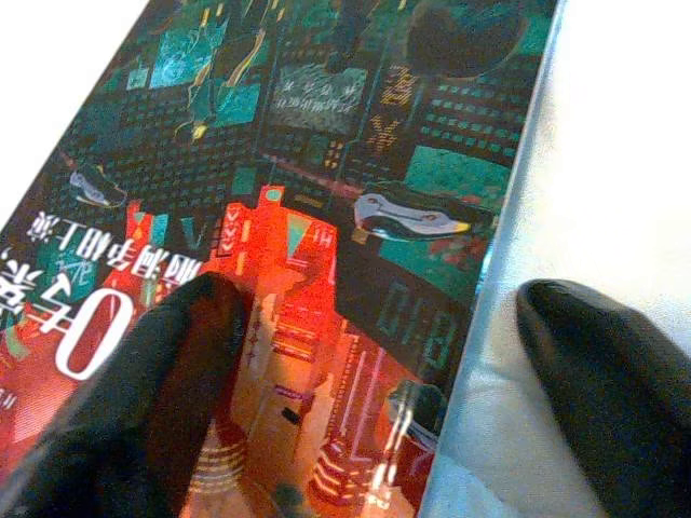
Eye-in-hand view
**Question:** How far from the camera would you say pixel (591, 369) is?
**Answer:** Maybe 7.4 cm.

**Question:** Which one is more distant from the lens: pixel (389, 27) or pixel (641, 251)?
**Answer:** I'd go with pixel (389, 27).

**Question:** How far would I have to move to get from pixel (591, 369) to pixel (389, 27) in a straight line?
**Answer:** It's about 9.9 cm.

